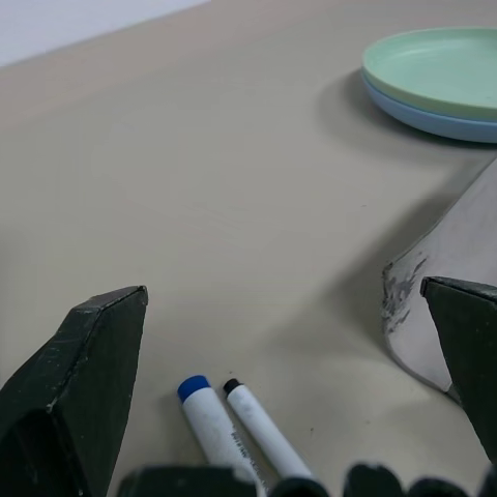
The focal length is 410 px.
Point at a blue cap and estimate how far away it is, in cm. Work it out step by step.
Position in the image: (193, 383)
Edge pixels: (178, 394), (206, 378)
Apparent size = sqrt((206 - 178)**2 + (394 - 378)**2) = 32 px
True size ~ 1.2 cm
Distance = focal length * true size / apparent size = 410 * 1.2 / 32 = 15.4 cm
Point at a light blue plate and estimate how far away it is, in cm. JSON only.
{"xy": [487, 132], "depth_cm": 25.4}
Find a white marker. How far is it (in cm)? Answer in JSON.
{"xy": [247, 408], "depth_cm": 14.1}
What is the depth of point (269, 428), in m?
0.14
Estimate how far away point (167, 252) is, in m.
0.22
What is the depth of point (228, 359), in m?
0.17
